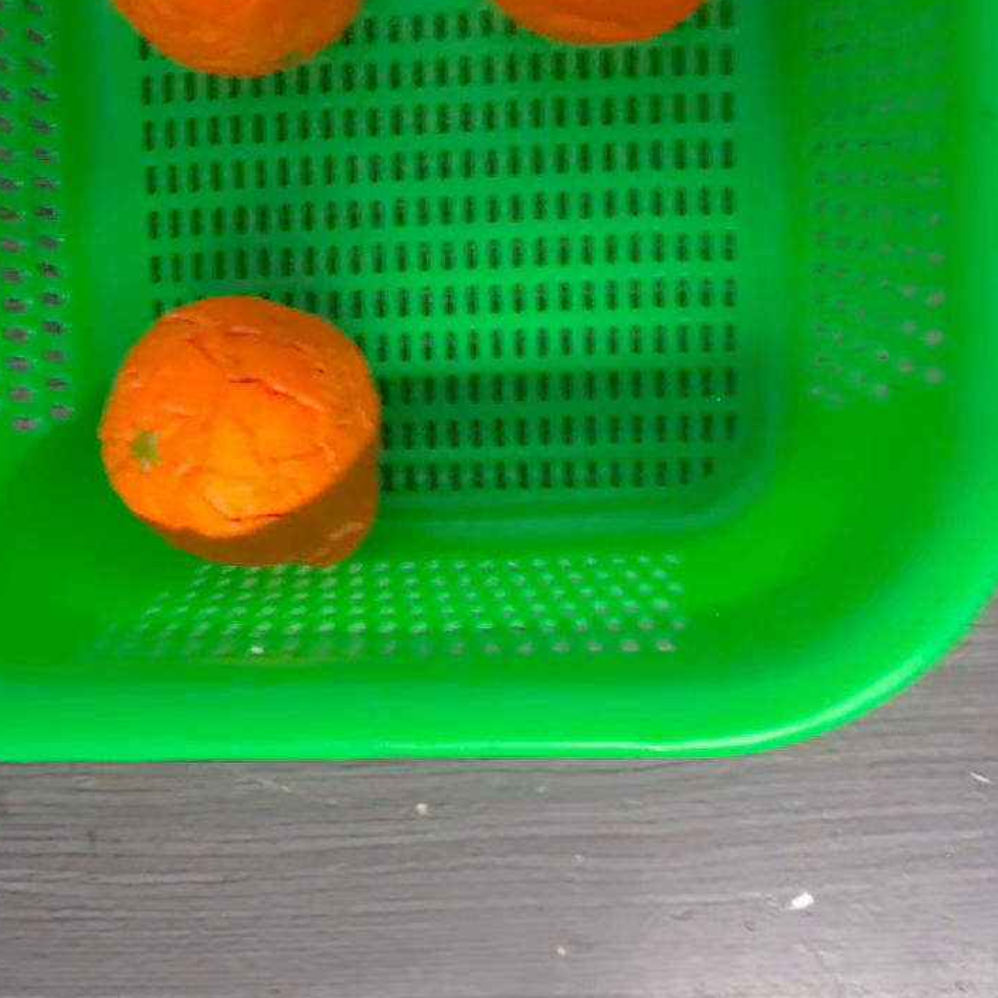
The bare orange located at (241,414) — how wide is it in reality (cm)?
6.4 cm.
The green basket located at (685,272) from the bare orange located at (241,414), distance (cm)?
12.5 cm.
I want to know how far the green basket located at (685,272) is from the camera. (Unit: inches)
10.4 in.
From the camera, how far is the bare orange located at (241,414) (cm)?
21.6 cm.
